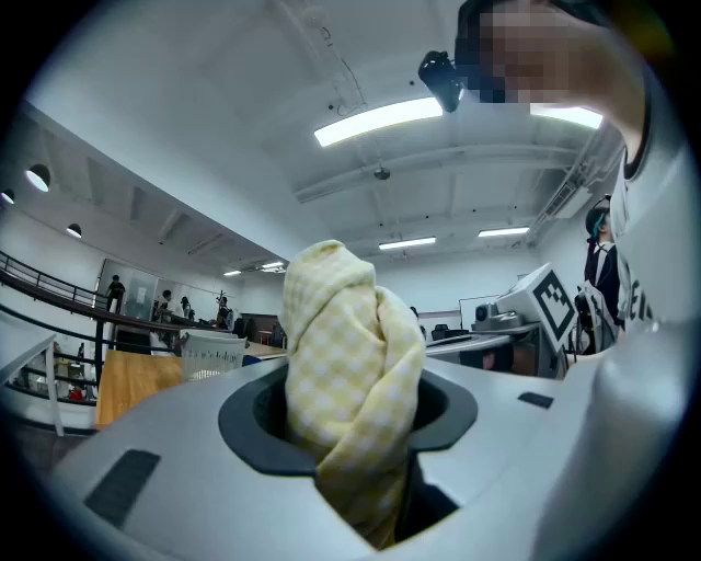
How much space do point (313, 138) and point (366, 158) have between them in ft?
2.624

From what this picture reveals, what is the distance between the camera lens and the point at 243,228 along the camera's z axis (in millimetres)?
1715

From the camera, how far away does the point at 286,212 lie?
2460 millimetres

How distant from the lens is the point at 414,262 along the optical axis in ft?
14.411

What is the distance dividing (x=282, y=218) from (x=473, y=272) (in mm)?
4585

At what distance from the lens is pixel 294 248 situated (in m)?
2.580

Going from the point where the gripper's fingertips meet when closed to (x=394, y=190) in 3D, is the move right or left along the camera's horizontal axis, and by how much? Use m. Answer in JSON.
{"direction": "right", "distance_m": 0.796}

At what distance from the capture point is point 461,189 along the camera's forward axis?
2.448 m

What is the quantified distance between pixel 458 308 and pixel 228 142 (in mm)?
5399

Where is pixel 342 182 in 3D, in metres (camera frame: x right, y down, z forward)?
(-0.113, -1.572, 2.524)

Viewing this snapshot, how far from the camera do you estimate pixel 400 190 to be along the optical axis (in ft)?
8.734

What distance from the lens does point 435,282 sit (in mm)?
4069

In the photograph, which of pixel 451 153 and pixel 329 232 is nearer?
pixel 451 153

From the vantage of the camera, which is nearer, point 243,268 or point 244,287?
point 243,268

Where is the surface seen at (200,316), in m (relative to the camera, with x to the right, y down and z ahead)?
(-5.469, 1.444, 4.833)

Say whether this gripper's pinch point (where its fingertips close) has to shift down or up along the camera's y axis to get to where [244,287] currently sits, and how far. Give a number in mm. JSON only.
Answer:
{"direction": "down", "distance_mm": 387}

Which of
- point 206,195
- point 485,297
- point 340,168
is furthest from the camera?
point 485,297

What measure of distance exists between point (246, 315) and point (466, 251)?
789.9 cm

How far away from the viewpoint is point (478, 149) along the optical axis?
5.464 feet

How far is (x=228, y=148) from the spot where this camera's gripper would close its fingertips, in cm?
256.9

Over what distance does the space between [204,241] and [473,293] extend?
7.758 meters

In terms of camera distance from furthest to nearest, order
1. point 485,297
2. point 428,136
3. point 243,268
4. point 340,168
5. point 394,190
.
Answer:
point 243,268
point 485,297
point 394,190
point 340,168
point 428,136

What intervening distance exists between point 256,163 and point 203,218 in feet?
3.769

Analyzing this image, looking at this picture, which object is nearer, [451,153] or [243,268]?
[451,153]

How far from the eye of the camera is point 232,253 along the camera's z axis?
493.1 centimetres

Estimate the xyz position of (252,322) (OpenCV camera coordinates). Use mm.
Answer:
(-3718, 1758, 5737)

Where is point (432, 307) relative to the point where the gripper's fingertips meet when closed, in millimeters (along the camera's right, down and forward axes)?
(2119, 723, 3841)
